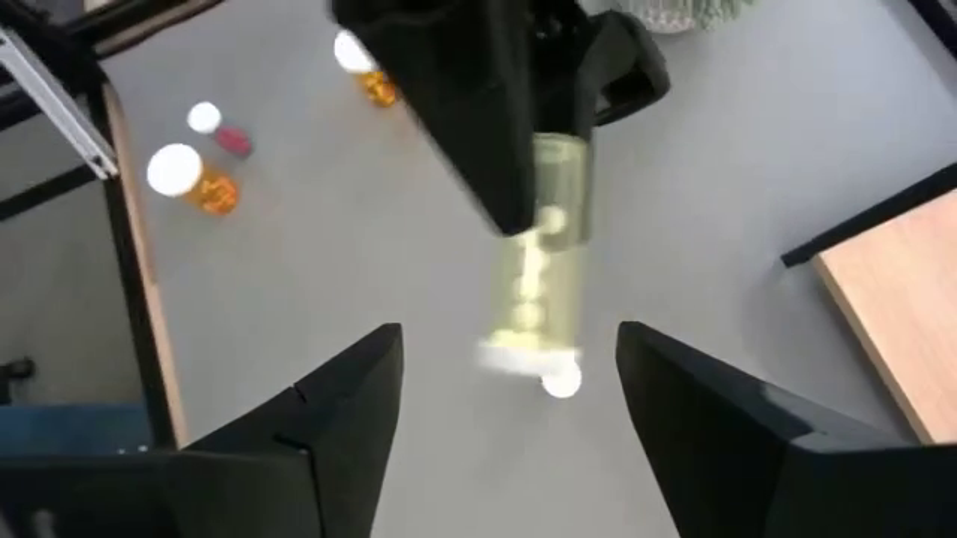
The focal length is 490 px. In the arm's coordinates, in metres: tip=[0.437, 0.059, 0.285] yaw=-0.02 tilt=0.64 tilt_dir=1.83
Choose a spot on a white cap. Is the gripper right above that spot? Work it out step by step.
White cap: at (527, 359)
Where the gripper would land: (527, 351)
Offset right in the image: about 0.000 m
Offset up in the image: about -0.002 m
Image right, in the arm's axes = (cos(yaw), sin(yaw)) = (cos(-0.02), sin(-0.02)) = (1.000, -0.020)
Image up, in the arm's axes = (-sin(yaw), cos(yaw)) = (0.020, 1.000)
Move = offset right * image right + offset up * image up = 0.000 * (1.000, -0.020) + (-0.002) * (0.020, 1.000) = (0.000, -0.002) m
New position = tip + move = (0.437, 0.059) + (0.000, -0.002) = (0.437, 0.057) m
Length of the move = sqrt(0.000^2 + (-0.002)^2) = 0.002 m
Lined up (within 0.02 m)? 0.002 < 0.02, so yes
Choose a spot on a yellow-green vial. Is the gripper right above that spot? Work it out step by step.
Yellow-green vial: at (549, 241)
Where the gripper would land: (527, 351)
Offset right in the image: about 0.006 m
Offset up in the image: about 0.027 m
Image right, in the arm's axes = (cos(yaw), sin(yaw)) = (cos(-0.02), sin(-0.02)) = (1.000, -0.020)
Image up, in the arm's axes = (-sin(yaw), cos(yaw)) = (0.020, 1.000)
Move = offset right * image right + offset up * image up = 0.006 * (1.000, -0.020) + 0.027 * (0.020, 1.000) = (0.007, 0.027) m
New position = tip + move = (0.437, 0.059) + (0.007, 0.027) = (0.444, 0.086) m
Length of the move = sqrt(0.007^2 + 0.027^2) = 0.028 m
Lined up (within 0.02 m)? 0.028 >= 0.02, so no
